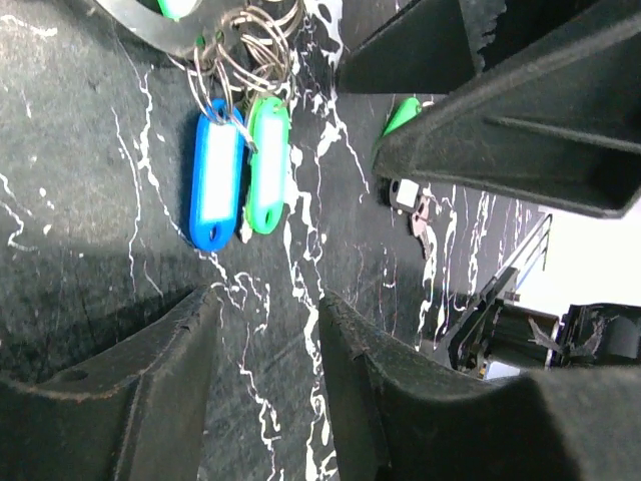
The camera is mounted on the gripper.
Tell me the distance from the viewpoint to the spot at (72, 279). around 107 mm
Could you work out the distance between the spot at (227, 50) and the spot at (72, 279)? around 83 mm
Estimate the camera's range to the spot at (114, 127). around 111 mm
Please report the distance between the lens and the spot at (183, 76). around 126 mm
How much extra depth does the spot at (482, 311) have over the spot at (86, 137)? around 348 mm
Quick one: depth of the spot at (227, 50)? around 133 mm
Length of the straight line joining the spot at (183, 76) and the spot at (114, 127)? around 28 mm
